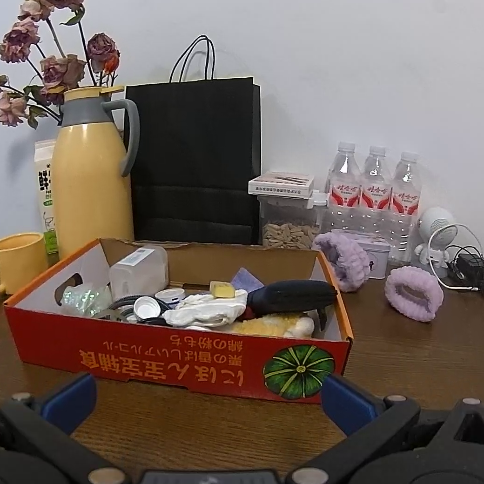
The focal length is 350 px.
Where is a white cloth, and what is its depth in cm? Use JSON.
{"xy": [198, 310], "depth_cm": 30.8}
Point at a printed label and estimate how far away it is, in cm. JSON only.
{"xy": [345, 194], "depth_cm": 58.5}
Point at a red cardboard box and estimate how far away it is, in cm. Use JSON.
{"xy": [203, 362], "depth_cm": 28.4}
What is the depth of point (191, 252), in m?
0.48
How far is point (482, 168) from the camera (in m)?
0.51
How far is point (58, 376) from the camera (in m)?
0.32
